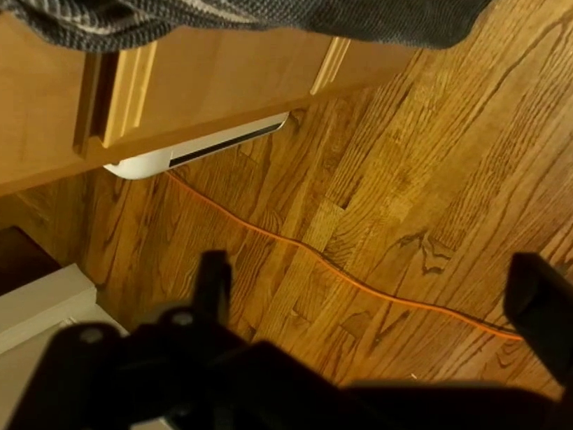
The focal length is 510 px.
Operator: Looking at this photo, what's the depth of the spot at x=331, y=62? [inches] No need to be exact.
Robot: Approx. 22 in
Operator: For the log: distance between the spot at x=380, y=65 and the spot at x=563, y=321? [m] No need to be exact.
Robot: Approx. 0.63 m
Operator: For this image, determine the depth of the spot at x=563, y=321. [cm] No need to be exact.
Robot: Approx. 13 cm
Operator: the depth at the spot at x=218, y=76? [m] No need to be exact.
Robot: Approx. 0.40 m
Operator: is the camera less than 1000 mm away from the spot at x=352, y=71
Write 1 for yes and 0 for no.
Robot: 1
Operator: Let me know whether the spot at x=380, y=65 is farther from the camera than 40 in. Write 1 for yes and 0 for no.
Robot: 0
